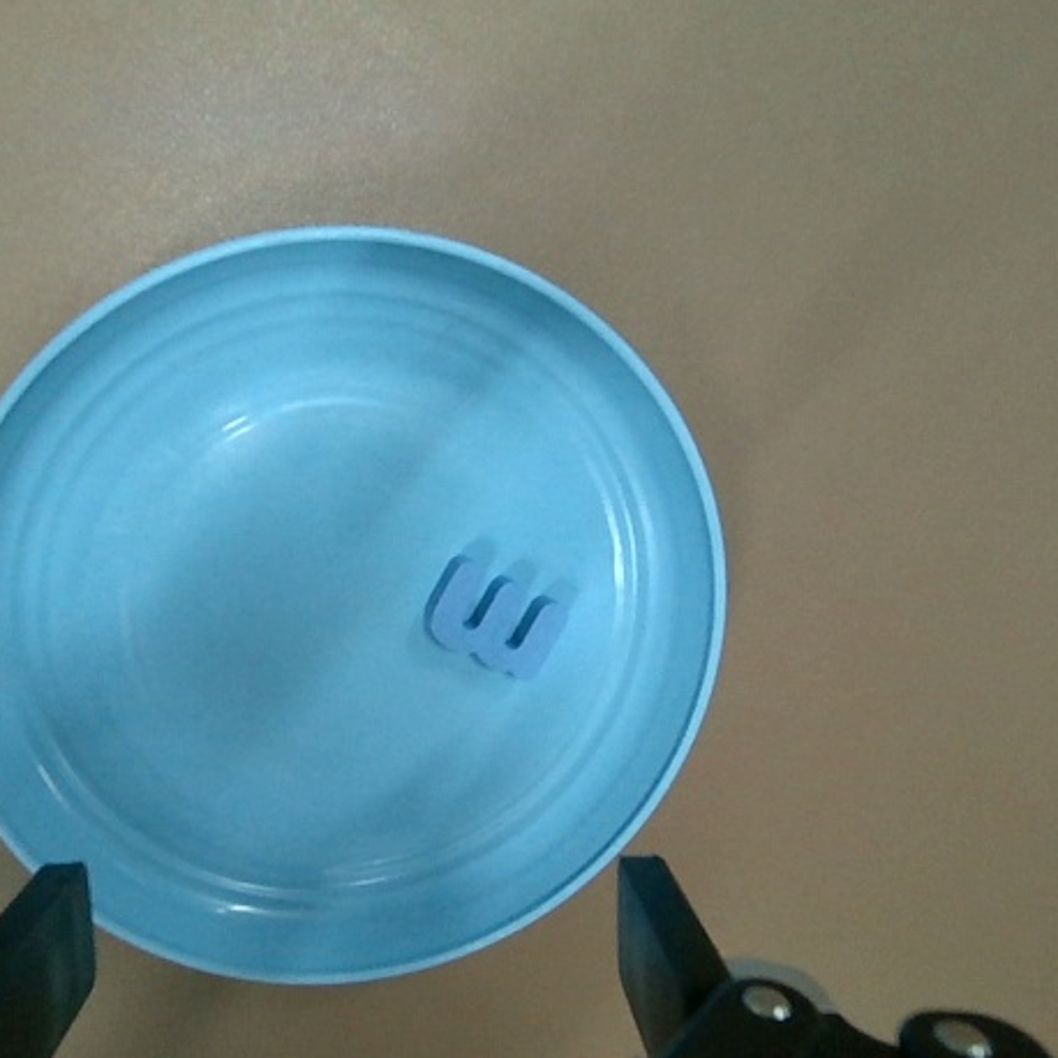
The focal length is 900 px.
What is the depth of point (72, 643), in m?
0.23
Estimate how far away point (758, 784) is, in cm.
28.2
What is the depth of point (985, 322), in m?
0.26
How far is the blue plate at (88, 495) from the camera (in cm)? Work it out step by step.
True size ≈ 19.5 cm
Opposite edges: (325, 229), (325, 982)
Apparent size = 982 − 229 = 753 px
Distance from the camera = focal length × true size ÷ apparent size = 900 × 19.5 ÷ 753 = 23.3 cm
